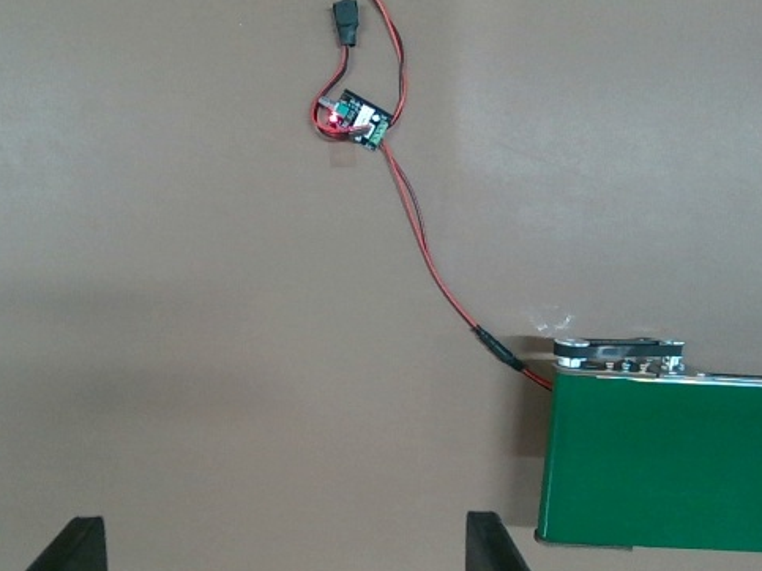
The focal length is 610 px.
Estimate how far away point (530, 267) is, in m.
0.563
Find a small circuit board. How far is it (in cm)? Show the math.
Pixel: (352, 112)
Opposite edges: (332, 104), (383, 133)
Span in the image = √((383 - 332)² + (133 - 104)²) = 59 px
Actual span ≈ 5.1 cm
Distance = focal length × actual span / span in the image = 610 × 5.1 / 59 = 52.7 cm
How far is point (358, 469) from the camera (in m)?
0.590
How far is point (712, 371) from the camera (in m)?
0.576
